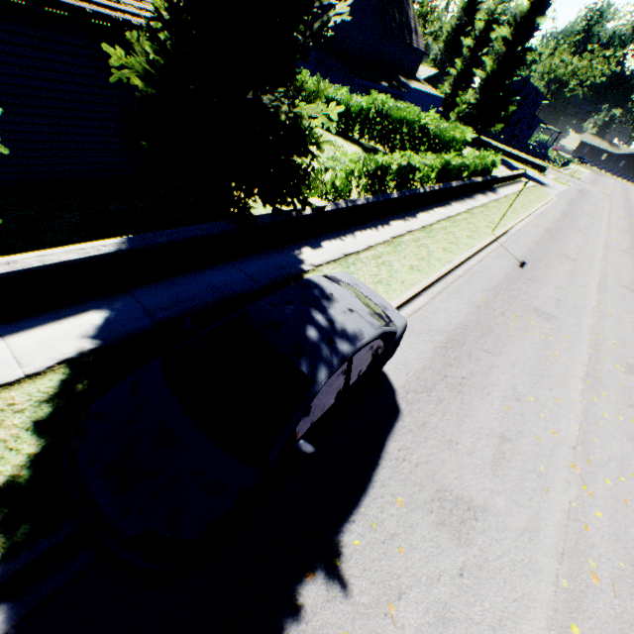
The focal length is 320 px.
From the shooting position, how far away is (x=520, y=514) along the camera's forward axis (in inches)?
185

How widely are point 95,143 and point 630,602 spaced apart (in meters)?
12.9

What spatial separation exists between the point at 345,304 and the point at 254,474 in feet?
8.04

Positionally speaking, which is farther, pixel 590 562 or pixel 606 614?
pixel 590 562

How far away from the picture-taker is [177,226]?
25.7ft

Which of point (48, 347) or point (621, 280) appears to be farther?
point (621, 280)

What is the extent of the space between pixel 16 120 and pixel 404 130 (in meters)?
20.5

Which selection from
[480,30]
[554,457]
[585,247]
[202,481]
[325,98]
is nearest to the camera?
[202,481]

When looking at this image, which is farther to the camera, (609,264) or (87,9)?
(609,264)

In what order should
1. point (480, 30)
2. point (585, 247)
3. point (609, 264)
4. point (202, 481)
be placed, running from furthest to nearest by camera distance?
point (480, 30) > point (585, 247) > point (609, 264) > point (202, 481)

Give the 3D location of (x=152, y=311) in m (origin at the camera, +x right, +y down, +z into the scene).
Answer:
(-2.85, -0.09, 5.48)

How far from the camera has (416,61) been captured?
4044 cm

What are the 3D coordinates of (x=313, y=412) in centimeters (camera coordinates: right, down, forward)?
(-4, 109, 360)

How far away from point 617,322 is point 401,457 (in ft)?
37.4

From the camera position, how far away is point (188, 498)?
2.85 m

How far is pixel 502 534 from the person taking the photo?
174 inches

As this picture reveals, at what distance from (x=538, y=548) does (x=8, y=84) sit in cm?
1196

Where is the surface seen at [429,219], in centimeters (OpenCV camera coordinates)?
(478, -415, 1347)

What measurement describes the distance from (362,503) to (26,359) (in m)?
4.89

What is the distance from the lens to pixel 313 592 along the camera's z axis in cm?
338

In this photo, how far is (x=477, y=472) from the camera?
16.6 ft

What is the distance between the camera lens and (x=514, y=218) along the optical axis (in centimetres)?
1784

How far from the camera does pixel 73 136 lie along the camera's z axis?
7.28 meters
